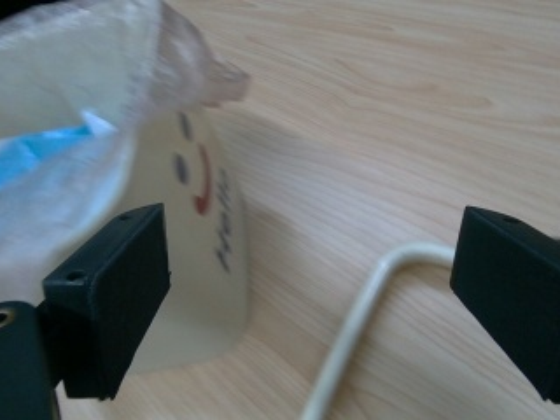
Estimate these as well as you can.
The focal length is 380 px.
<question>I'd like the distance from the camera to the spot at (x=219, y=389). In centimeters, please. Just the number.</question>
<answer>21.4</answer>
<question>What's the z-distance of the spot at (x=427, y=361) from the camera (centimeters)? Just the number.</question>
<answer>19.7</answer>
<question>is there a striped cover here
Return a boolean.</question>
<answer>False</answer>
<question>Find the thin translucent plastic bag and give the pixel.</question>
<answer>(x=16, y=132)</answer>
